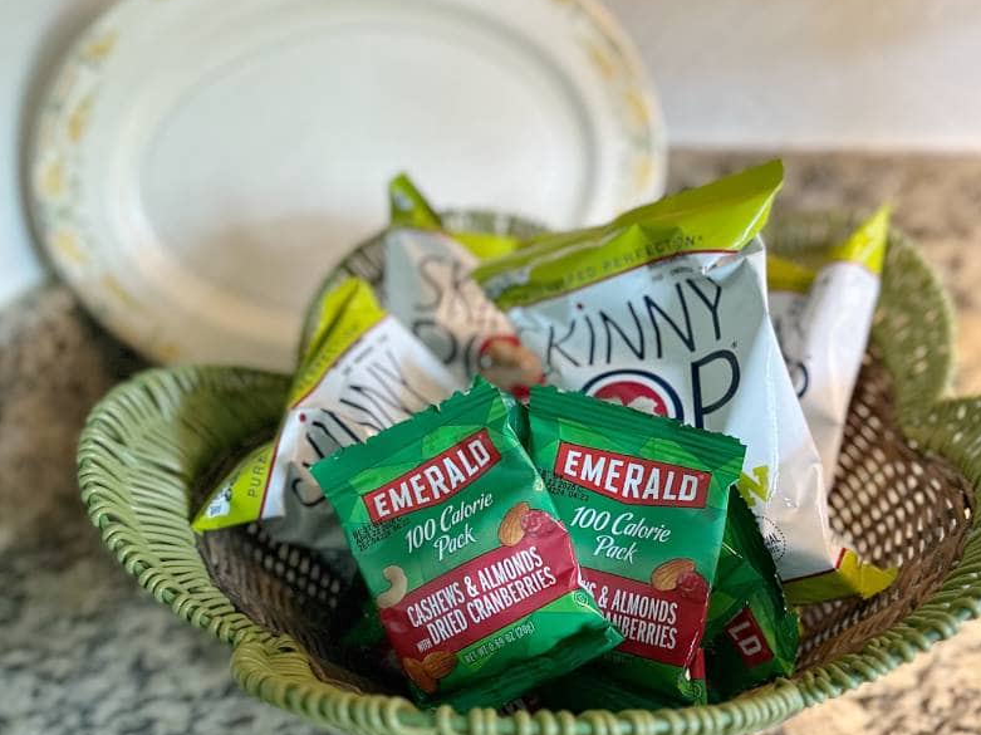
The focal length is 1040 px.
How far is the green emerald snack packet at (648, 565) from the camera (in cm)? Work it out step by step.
Endpoints: (634, 411), (634, 687)
Physical size ≈ 14.1 cm
Apparent size = 687 − 411 = 276 px
Depth = focal length × physical size ÷ apparent size = 1040 × 14.1 ÷ 276 = 53.1 cm
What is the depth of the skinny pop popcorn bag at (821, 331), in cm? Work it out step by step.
Endpoints: (877, 210), (830, 488)
Physical size ≈ 18.3 cm
Apparent size = √((877 − 830)² + (488 − 210)²) = 282 px
Depth = focal length × physical size ÷ apparent size = 1040 × 18.3 ÷ 282 = 67.5 cm
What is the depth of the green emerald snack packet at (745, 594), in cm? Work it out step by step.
Endpoints: (734, 486), (734, 698)
Physical size ≈ 11.3 cm
Apparent size = 698 − 486 = 212 px
Depth = focal length × physical size ÷ apparent size = 1040 × 11.3 ÷ 212 = 55.4 cm
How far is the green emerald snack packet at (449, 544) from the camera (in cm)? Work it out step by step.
Endpoints: (405, 420), (527, 693)
Physical size ≈ 14.7 cm
Apparent size = √((527 − 405)² + (693 − 420)²) = 299 px
Depth = focal length × physical size ÷ apparent size = 1040 × 14.7 ÷ 299 = 51.1 cm
